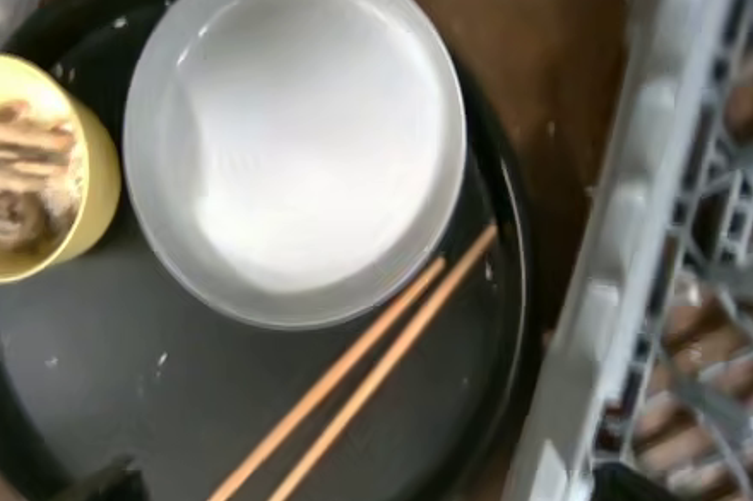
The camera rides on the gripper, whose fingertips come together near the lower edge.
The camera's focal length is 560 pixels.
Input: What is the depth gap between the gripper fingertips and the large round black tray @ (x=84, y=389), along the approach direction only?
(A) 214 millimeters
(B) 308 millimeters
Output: A
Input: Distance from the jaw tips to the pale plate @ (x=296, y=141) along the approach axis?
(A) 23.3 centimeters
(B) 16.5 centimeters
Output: A
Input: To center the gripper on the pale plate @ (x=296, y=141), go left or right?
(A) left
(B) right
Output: A
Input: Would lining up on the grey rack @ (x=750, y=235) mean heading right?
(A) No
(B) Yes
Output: B
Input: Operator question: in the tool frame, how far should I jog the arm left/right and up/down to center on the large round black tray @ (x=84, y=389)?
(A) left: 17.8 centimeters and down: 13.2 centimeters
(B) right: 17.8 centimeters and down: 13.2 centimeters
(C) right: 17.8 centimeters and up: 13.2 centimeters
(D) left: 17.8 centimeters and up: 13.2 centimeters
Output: A
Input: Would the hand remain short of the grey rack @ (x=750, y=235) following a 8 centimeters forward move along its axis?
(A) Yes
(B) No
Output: A
